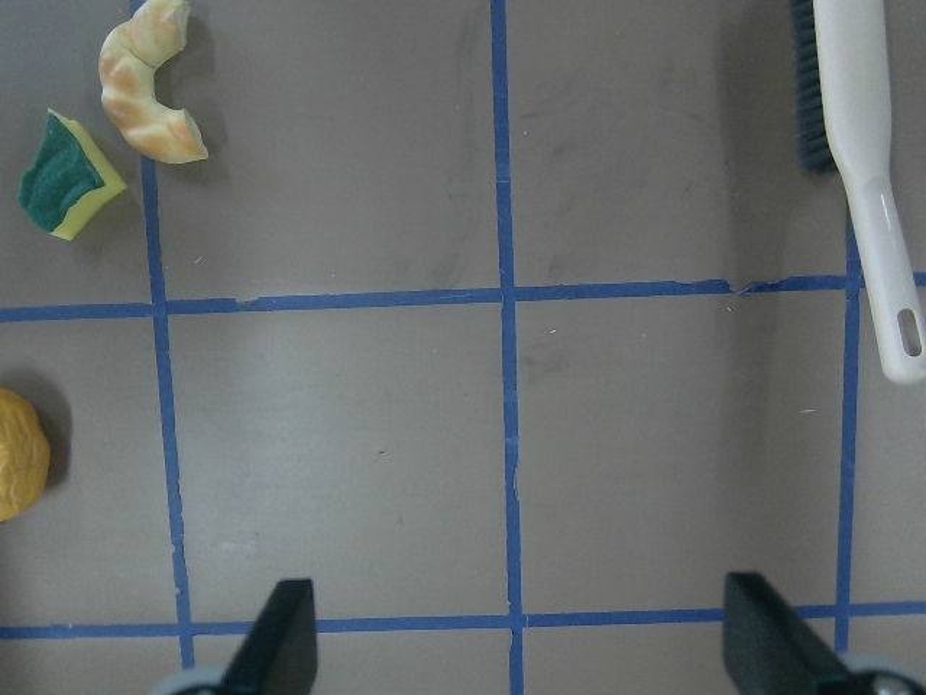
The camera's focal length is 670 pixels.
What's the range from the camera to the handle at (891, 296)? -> 0.385 meters.
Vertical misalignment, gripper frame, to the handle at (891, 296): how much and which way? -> Up: 0.067 meters.
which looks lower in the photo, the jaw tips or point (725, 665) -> Point (725, 665).
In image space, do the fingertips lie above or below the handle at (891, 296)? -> Below.
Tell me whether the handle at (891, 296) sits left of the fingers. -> No.
